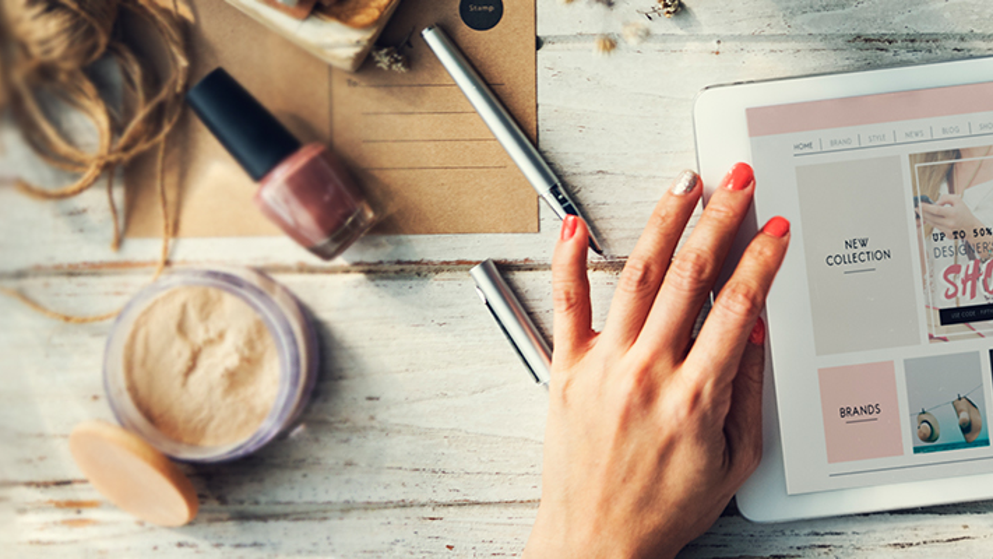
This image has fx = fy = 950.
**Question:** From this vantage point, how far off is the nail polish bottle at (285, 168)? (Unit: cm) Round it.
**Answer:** ~34 cm

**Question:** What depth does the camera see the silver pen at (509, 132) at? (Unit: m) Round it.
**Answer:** ~0.36 m

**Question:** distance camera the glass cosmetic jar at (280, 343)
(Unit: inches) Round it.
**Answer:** ~14 in

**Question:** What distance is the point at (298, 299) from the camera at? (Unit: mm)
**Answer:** ~374 mm

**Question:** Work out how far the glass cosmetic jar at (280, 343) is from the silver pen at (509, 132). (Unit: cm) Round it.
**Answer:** ~12 cm

